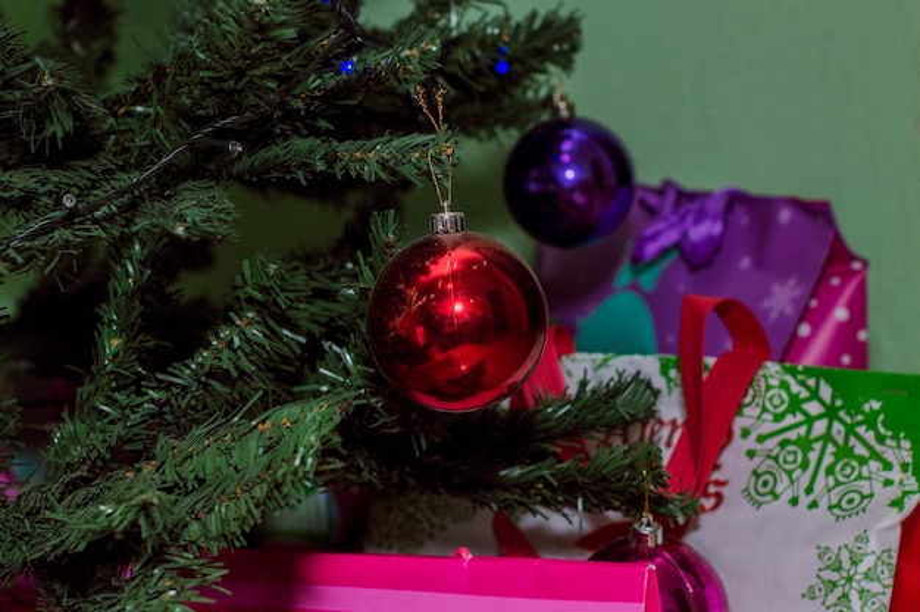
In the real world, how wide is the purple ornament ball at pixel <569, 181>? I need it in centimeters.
Around 6.5 centimeters, I'd say.
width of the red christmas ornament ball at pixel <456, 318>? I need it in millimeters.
Close to 66 millimeters.
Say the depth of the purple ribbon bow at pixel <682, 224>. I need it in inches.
Estimated at 29.9 inches.
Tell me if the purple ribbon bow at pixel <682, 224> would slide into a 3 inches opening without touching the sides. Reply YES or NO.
YES.
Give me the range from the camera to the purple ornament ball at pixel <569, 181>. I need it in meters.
About 0.733 meters.
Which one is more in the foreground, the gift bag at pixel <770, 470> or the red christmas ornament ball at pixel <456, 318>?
The red christmas ornament ball sits closer.
